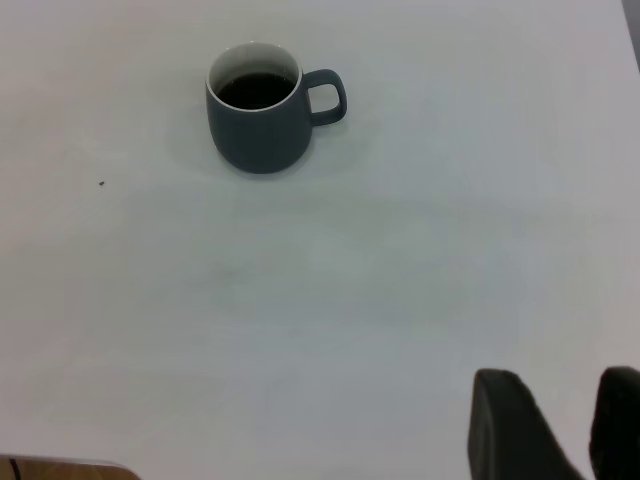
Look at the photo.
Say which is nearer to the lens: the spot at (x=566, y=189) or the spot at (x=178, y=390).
The spot at (x=178, y=390).
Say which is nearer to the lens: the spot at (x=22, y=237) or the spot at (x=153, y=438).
The spot at (x=153, y=438).
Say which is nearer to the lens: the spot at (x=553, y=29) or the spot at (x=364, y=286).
The spot at (x=364, y=286).
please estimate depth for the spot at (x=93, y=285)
Around 0.518 meters.
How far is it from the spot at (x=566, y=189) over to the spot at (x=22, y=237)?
Around 0.492 meters.
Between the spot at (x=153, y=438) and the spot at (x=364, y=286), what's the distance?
Around 0.205 meters.
